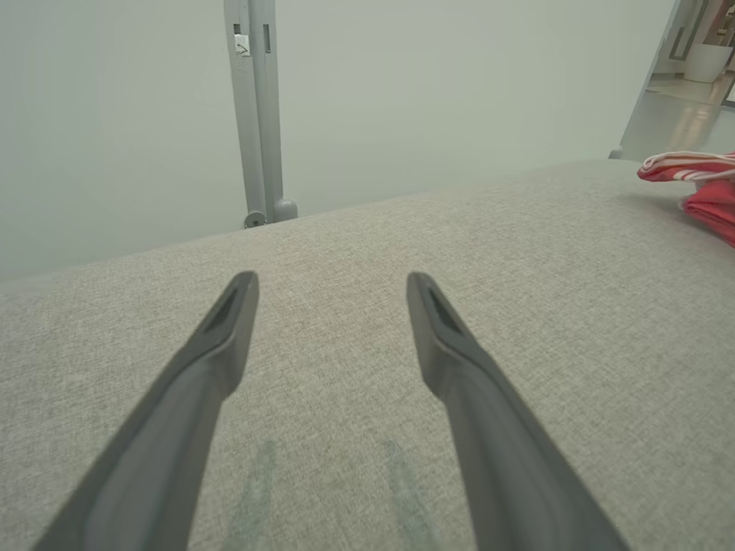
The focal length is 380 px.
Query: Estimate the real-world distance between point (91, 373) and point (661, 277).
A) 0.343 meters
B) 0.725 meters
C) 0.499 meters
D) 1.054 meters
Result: A)
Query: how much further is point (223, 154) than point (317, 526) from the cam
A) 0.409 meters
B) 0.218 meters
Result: A)
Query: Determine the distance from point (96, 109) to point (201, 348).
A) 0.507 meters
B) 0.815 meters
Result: A)
